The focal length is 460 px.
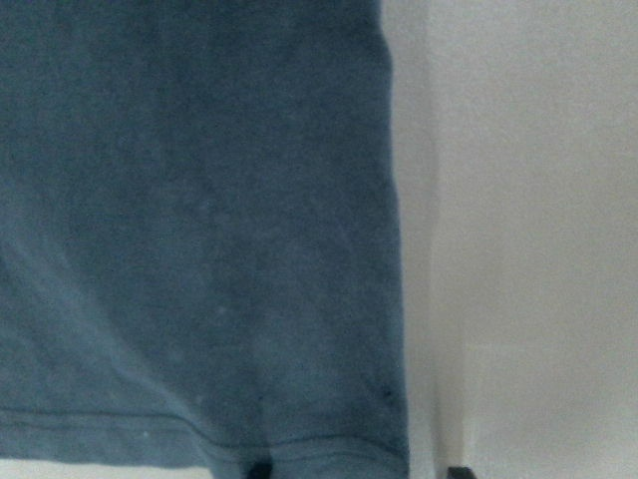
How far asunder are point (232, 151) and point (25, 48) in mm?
68

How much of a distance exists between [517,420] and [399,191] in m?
0.081

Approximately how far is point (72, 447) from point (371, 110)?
0.503 ft

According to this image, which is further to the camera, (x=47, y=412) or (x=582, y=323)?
(x=47, y=412)

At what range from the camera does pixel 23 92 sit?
0.442ft

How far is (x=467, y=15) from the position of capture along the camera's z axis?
4.81 inches

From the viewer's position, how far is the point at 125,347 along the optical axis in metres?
0.145

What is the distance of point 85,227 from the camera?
0.137m

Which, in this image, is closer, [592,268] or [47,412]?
[592,268]

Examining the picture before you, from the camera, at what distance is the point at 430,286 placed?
0.456 feet

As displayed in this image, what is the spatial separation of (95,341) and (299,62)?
0.107 m

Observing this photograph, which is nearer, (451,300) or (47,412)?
(451,300)

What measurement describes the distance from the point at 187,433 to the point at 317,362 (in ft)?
0.172

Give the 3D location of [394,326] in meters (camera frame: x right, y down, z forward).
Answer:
(0.022, 0.027, 0.139)

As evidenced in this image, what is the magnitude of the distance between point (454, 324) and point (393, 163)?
0.172 feet

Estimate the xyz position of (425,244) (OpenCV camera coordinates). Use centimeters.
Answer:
(3.1, 0.2, 13.7)

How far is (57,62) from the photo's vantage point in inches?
5.21

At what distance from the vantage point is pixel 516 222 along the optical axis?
0.132 metres

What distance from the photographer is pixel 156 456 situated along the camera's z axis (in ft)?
0.522

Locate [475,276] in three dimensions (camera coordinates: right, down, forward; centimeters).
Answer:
(4.6, 1.2, 13.7)

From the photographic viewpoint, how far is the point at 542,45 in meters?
0.121
